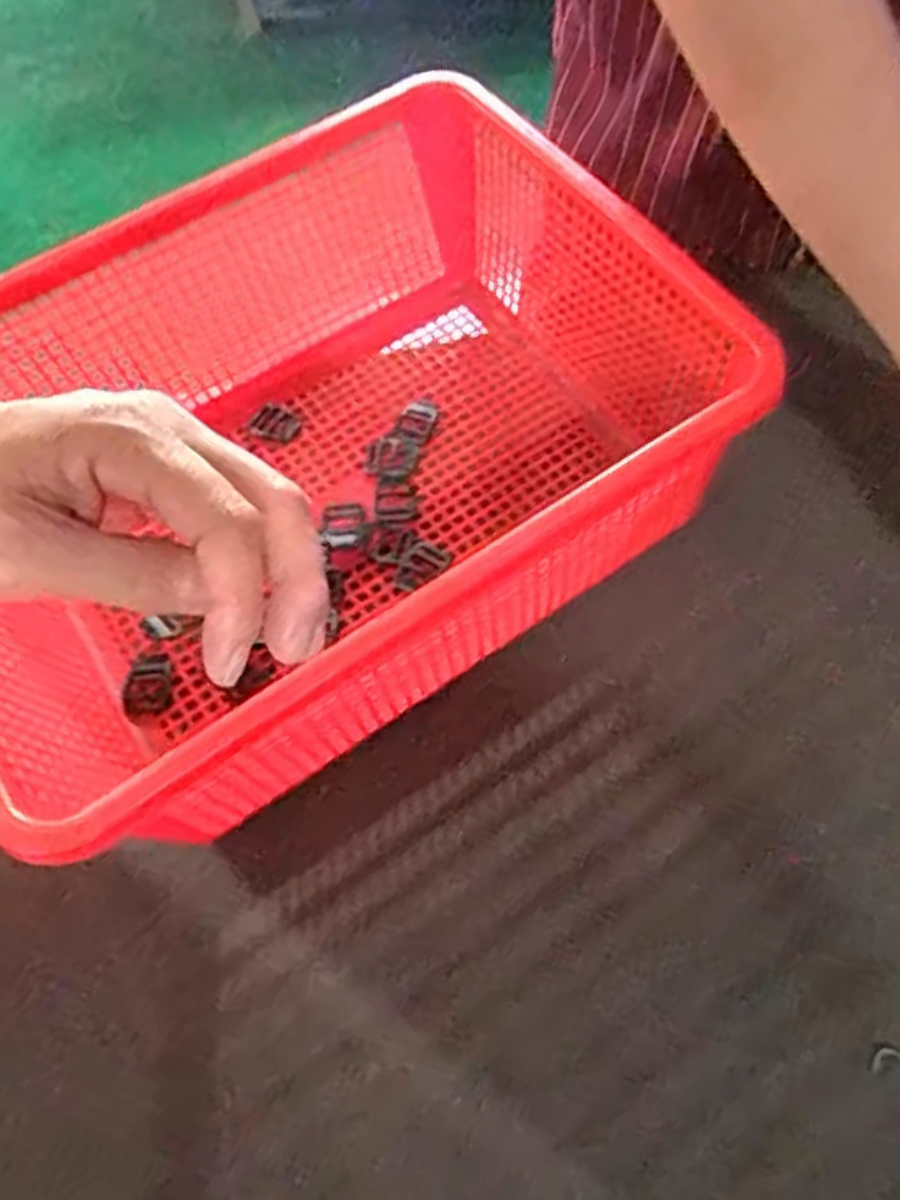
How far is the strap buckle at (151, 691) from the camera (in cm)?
45.4
